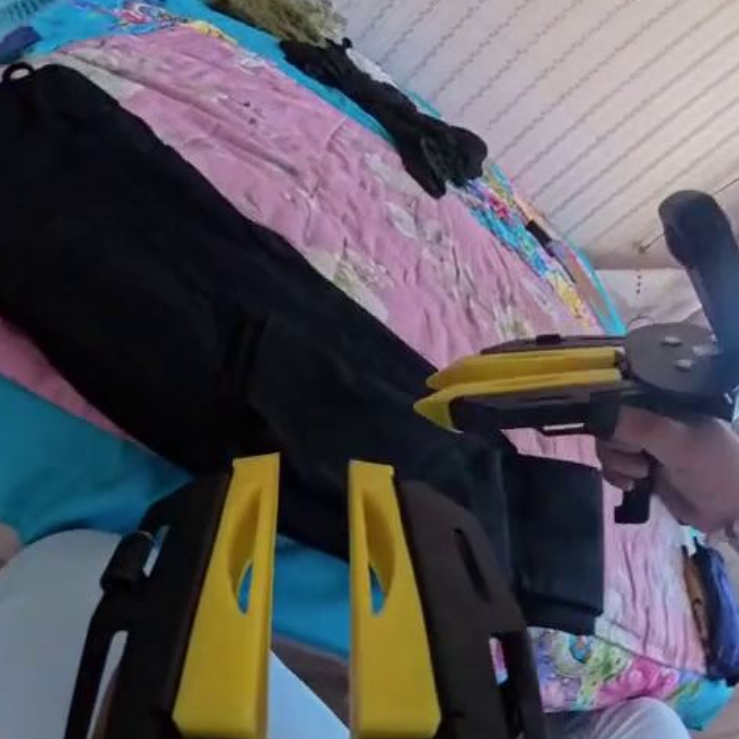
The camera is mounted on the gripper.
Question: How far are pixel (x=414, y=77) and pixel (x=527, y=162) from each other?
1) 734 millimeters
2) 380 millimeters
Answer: 1) 734 millimeters

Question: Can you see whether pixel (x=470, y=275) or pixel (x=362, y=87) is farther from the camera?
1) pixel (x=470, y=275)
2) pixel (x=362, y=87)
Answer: 2) pixel (x=362, y=87)

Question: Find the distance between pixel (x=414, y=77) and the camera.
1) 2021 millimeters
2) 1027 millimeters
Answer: 1) 2021 millimeters

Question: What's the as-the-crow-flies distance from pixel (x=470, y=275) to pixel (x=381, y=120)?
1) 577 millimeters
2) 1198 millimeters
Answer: 1) 577 millimeters

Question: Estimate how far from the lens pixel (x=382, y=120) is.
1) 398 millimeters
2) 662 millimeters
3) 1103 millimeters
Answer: 3) 1103 millimeters

